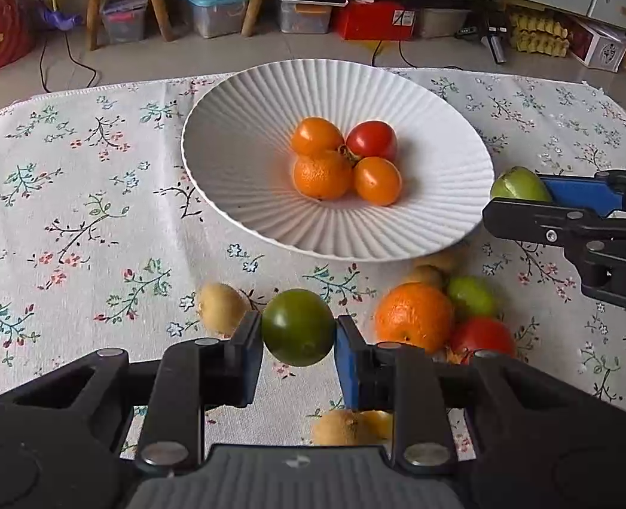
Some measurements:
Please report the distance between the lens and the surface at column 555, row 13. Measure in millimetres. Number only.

1315

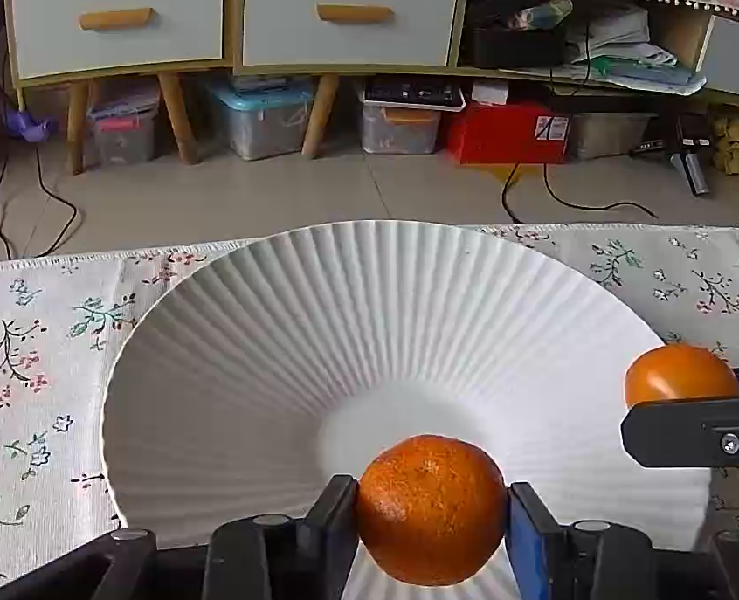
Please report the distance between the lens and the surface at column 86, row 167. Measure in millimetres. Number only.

1115

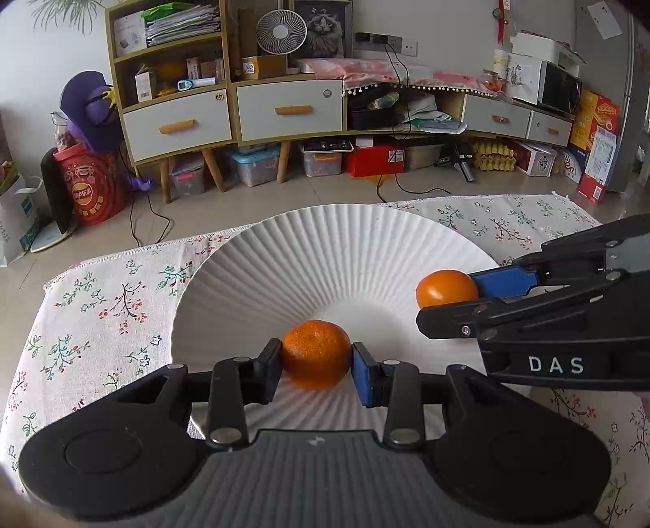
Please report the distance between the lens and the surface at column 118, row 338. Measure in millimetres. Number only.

194

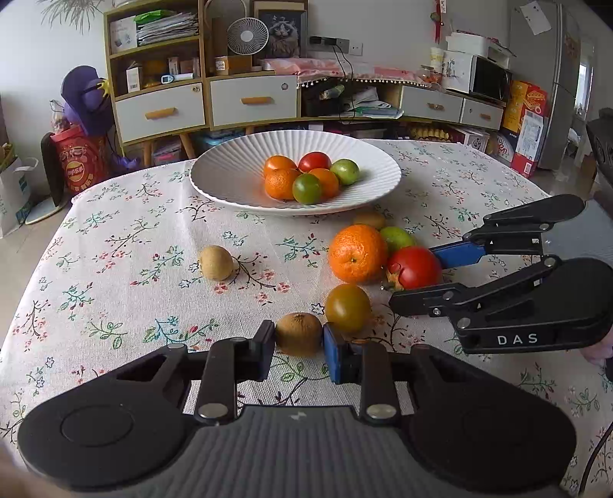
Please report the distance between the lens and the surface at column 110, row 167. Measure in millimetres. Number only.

1063

